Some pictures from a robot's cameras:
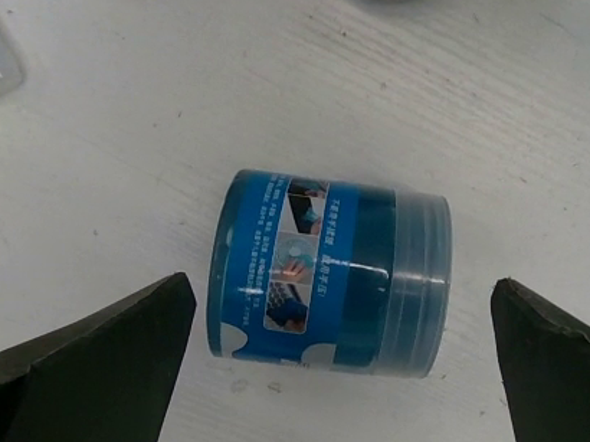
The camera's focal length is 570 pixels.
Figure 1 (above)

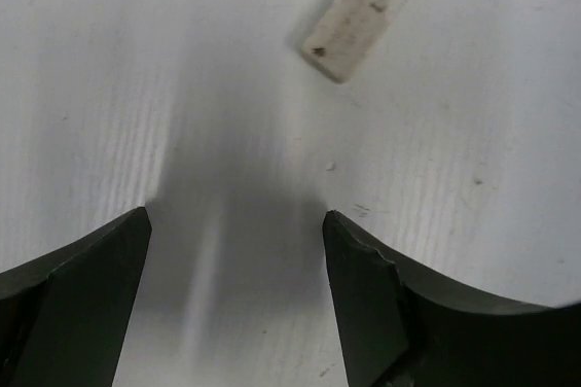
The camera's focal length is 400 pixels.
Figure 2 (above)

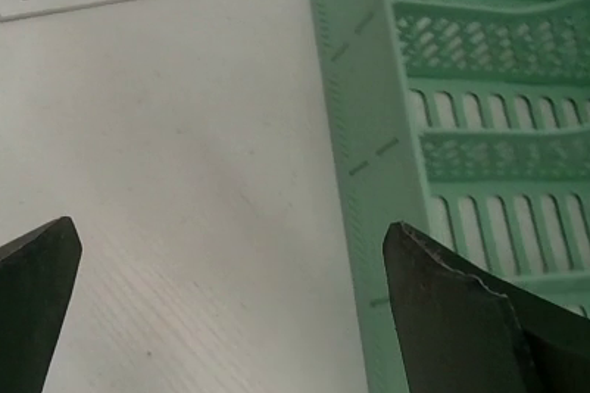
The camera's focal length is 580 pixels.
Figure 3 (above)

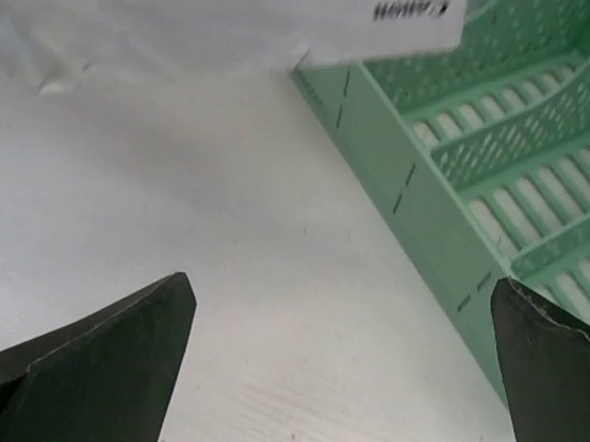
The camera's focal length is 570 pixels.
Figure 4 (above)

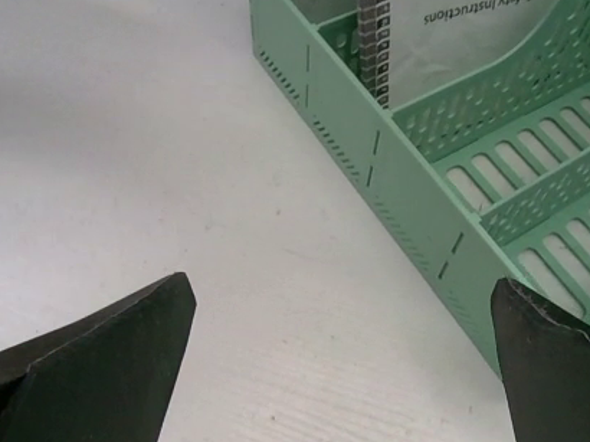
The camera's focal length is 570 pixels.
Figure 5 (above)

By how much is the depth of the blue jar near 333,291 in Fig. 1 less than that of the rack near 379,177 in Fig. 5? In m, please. 0.198
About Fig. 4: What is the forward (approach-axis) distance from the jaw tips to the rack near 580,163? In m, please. 0.248
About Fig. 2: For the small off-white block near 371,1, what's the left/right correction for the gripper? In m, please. right: 0.048
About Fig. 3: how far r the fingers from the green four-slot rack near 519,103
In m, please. 0.365
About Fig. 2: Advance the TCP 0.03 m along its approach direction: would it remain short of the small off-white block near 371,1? Yes
